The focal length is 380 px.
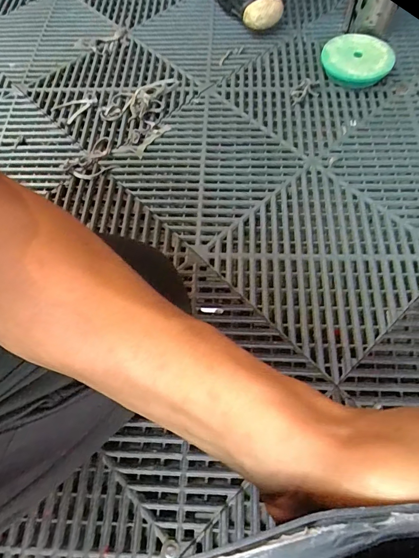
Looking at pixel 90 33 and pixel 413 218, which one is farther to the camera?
pixel 90 33

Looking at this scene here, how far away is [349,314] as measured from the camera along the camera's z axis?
1.311 feet

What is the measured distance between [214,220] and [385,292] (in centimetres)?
20.5

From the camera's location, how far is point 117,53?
611 millimetres

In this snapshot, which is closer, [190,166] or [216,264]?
[216,264]

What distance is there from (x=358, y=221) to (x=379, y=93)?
0.757ft

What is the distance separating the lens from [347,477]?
138mm

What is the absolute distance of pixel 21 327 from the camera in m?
0.203

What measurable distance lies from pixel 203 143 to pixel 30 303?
382mm

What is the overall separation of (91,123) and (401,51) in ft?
1.540

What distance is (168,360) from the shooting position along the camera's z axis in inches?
7.15

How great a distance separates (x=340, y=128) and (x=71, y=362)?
47.6 centimetres

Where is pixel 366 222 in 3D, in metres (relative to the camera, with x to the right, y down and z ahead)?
(0.185, -0.066, 0.452)

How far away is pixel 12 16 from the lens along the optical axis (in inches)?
27.14

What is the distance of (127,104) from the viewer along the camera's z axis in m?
0.550

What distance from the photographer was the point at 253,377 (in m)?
0.169

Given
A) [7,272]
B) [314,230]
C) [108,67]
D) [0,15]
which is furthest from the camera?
[0,15]

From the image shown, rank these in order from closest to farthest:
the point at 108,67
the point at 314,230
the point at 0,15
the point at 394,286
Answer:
1. the point at 394,286
2. the point at 314,230
3. the point at 108,67
4. the point at 0,15

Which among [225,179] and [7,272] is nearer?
[7,272]

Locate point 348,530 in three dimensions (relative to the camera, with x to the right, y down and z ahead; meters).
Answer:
(0.047, 0.084, 0.128)

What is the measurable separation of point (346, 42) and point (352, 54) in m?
0.026

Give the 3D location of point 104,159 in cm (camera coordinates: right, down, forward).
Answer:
(-13.8, -15.7, 50.3)

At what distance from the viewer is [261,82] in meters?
0.598
